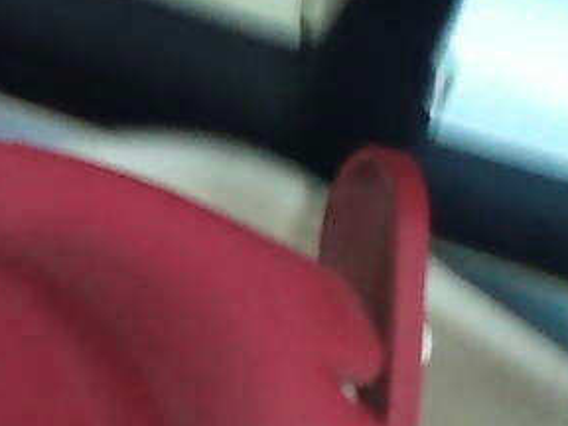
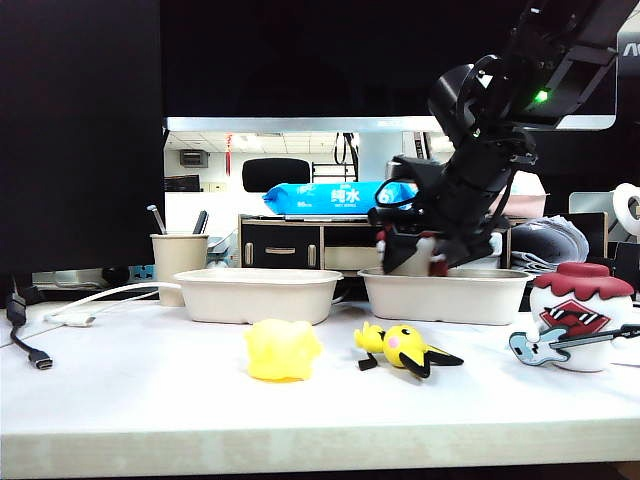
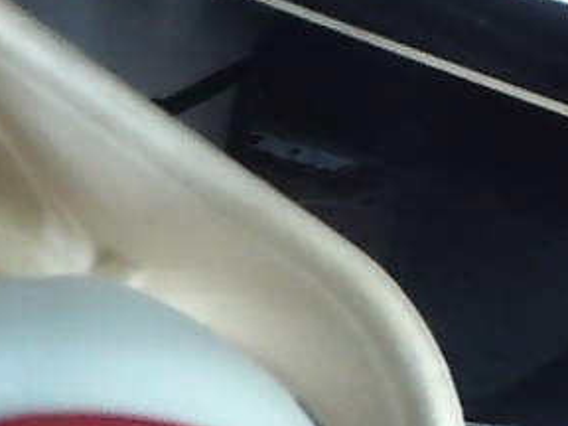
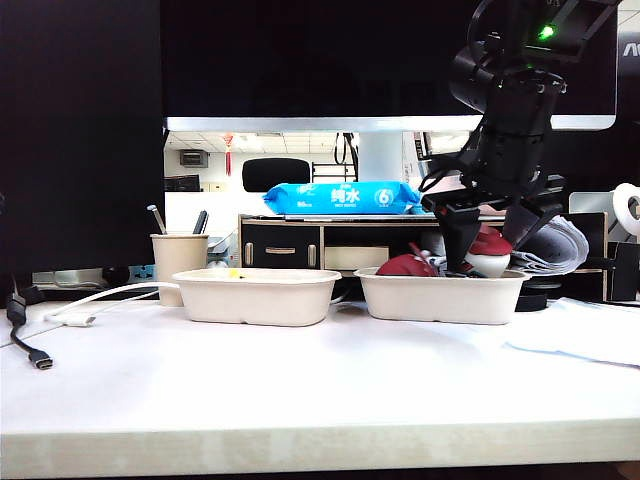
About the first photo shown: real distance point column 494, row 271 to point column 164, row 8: 6 centimeters
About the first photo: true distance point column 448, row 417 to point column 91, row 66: 7 centimeters
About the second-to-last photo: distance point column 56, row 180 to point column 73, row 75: 3 centimeters
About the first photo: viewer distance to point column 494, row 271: 13 centimeters
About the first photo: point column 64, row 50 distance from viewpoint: 14 centimeters
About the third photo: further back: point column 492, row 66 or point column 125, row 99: point column 492, row 66
